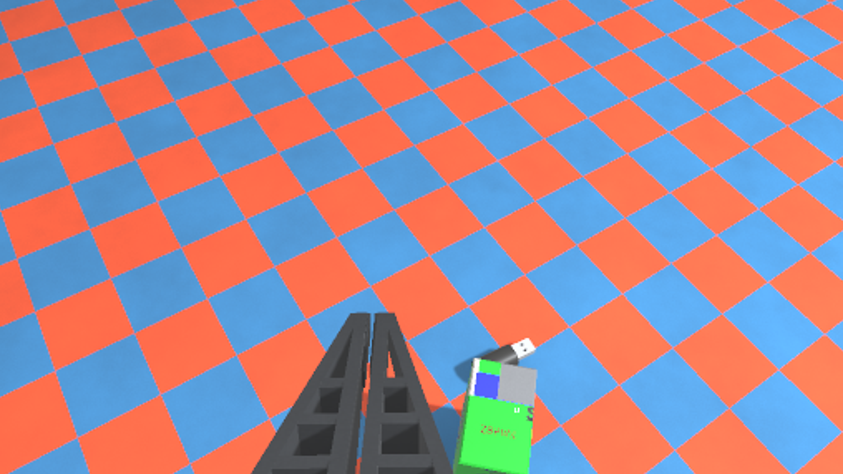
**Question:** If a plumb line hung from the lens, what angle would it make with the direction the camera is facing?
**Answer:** approx. 36 deg

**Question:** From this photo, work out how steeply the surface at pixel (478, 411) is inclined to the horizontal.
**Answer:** approx. 0 deg

